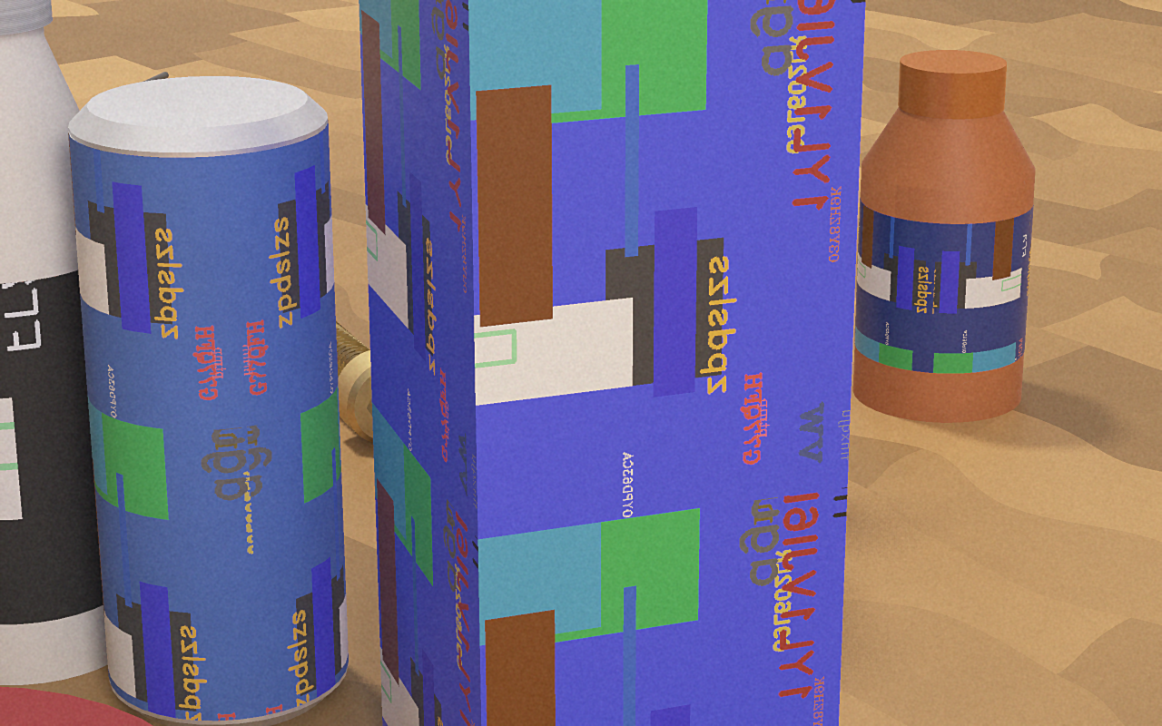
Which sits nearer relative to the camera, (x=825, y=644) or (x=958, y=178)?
(x=825, y=644)

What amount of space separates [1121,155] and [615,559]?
1.944ft

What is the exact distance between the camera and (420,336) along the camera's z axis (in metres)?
0.454

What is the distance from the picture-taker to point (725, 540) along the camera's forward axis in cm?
44.9

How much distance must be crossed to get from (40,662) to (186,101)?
135mm

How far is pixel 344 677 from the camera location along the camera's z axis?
555 mm

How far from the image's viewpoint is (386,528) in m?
0.498

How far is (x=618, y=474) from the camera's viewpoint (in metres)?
0.437

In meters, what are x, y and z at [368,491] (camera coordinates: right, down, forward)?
(-0.057, 0.034, 0.658)

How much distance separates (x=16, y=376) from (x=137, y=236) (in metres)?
0.057

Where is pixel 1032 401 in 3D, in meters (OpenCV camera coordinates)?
(0.132, 0.011, 0.721)

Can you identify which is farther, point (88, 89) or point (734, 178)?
point (88, 89)

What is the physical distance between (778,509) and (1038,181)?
20.65 inches

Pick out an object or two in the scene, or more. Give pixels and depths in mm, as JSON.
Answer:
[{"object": "bottle", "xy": [944, 247], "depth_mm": 687}]

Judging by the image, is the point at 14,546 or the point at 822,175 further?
the point at 14,546

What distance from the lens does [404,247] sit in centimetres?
45.8

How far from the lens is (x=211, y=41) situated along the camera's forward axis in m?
1.190

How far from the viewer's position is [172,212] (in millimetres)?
487
